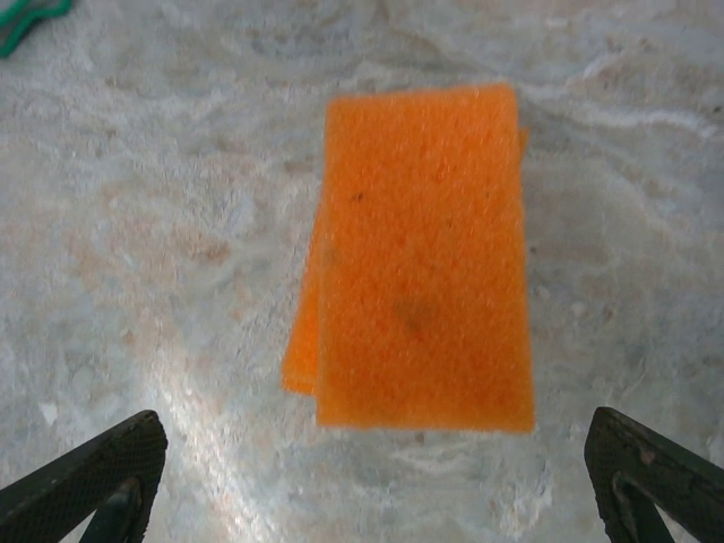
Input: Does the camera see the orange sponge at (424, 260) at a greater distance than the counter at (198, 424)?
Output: no
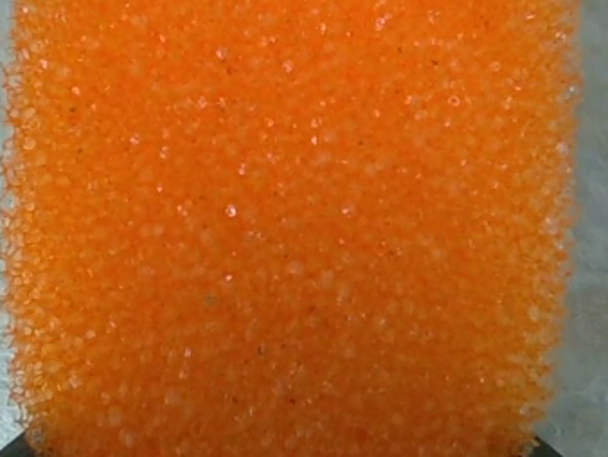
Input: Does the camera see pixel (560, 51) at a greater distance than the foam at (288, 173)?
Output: yes
